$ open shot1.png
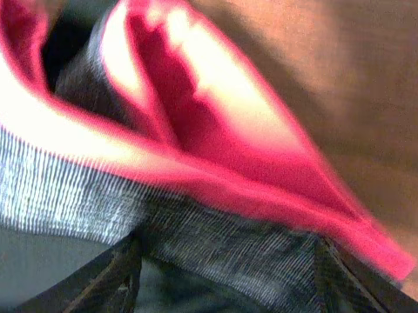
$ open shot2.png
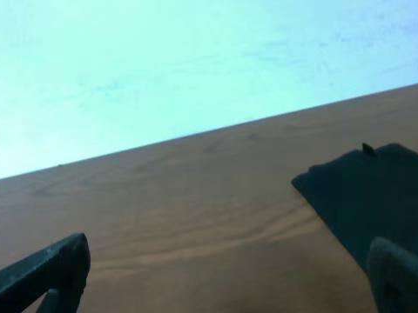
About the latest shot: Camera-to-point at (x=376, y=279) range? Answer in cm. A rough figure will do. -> That's 9 centimeters.
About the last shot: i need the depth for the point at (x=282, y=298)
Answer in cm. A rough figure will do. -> The point at (x=282, y=298) sits about 26 centimeters away.
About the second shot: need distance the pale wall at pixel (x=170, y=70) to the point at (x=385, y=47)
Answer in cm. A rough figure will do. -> I'd say 45 centimeters.
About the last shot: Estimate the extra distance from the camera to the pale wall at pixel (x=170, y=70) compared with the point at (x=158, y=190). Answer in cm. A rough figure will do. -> The pale wall at pixel (x=170, y=70) sits 9 centimeters further back.
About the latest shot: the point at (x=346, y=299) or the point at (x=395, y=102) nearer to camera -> The point at (x=346, y=299) is nearer the lens.
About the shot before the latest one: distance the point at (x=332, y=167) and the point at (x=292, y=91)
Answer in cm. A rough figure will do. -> Close to 4 centimeters.
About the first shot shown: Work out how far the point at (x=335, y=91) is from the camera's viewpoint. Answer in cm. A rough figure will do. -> Somewhere near 13 centimeters.
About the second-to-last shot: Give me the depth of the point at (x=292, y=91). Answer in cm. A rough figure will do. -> Roughly 13 centimeters.
